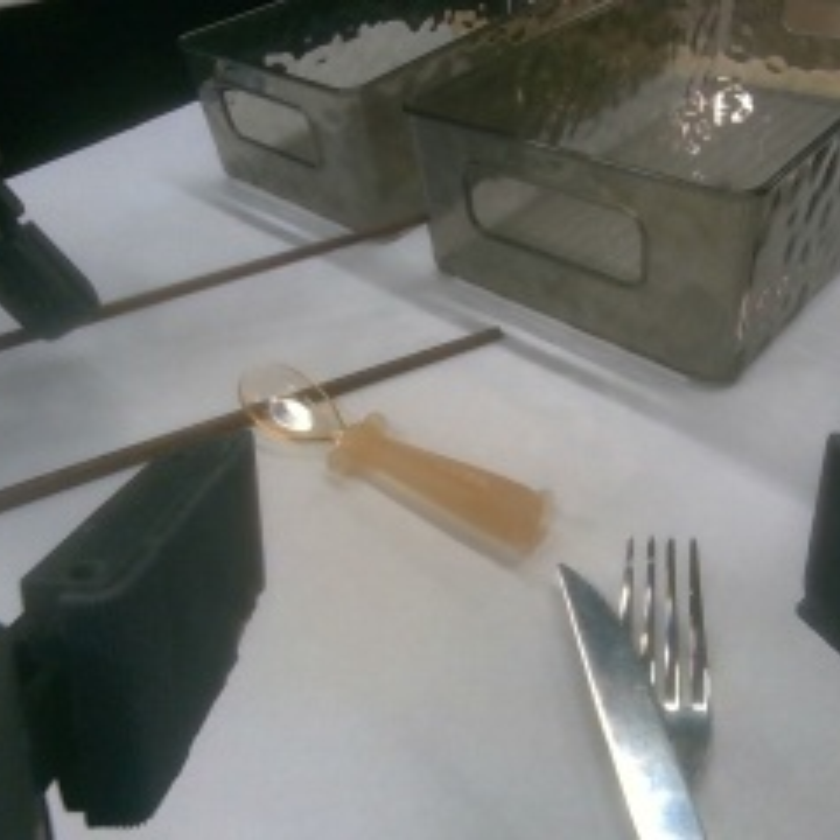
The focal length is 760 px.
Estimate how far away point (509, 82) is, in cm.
34.0
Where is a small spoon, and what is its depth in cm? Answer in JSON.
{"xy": [467, 498], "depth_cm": 24.1}
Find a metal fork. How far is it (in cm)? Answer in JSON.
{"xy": [659, 610], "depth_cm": 21.3}
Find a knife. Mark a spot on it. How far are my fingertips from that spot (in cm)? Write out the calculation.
Where the fingertips would meet: at (524, 478), depth ≈ 11.2 cm
Knife: at (652, 785), depth ≈ 17.5 cm
Ahead = object depth - fingertip depth = 17.5 - 11.2 = 6.3 cm
Right of the fingertips ≈ 3.5 cm
Down from the fingertips ≈ 7.6 cm
Straight-line distance = √(ahead² + right² + down²) = √(6.3² + 3.5² + 7.6²) = 10.5 cm
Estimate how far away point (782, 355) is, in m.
0.282
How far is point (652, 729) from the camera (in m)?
0.184
